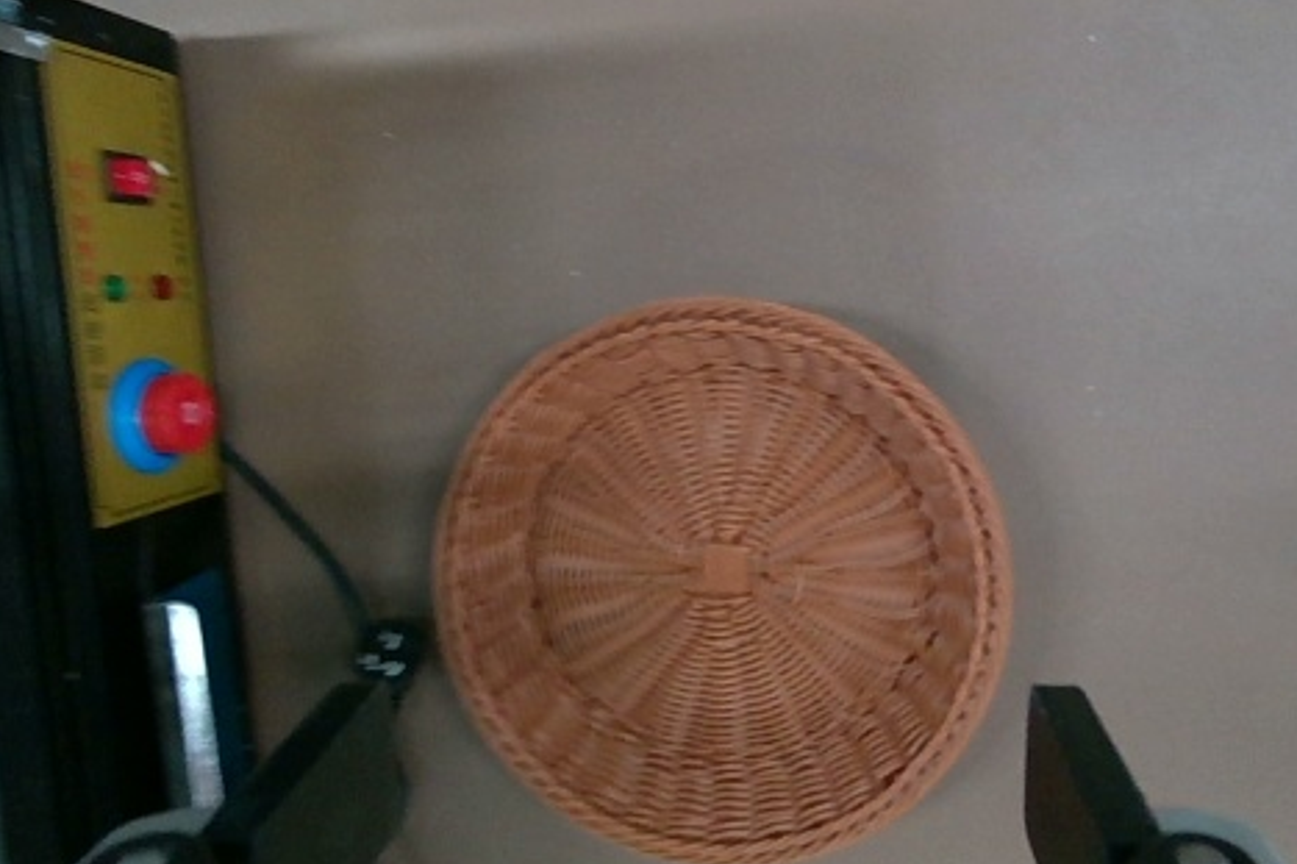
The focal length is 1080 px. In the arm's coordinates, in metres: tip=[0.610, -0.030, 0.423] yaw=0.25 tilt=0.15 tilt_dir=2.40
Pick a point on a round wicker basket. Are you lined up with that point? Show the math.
Round wicker basket: pixel (720, 551)
Spot straight below the gripper: (837, 423)
Error right in the image: about -0.064 m
Error up in the image: about -0.068 m
Image right, in the arm's axes = (cos(yaw), sin(yaw)) = (cos(0.25), sin(0.25)) = (0.969, 0.247)
Image up, in the arm's axes = (-sin(yaw), cos(yaw)) = (-0.247, 0.969)
Move = error right * image right + error up * image up = -0.064 * (0.969, 0.247) + (-0.068) * (-0.247, 0.969) = (-0.045, -0.082) m
New position = tip + move = (0.610, -0.030) + (-0.045, -0.082) = (0.565, -0.112) m
Distance to move = sqrt((-0.045)^2 + (-0.082)^2) = 0.094 m
Lined up (within 0.02 m)? 0.094 >= 0.02, so no
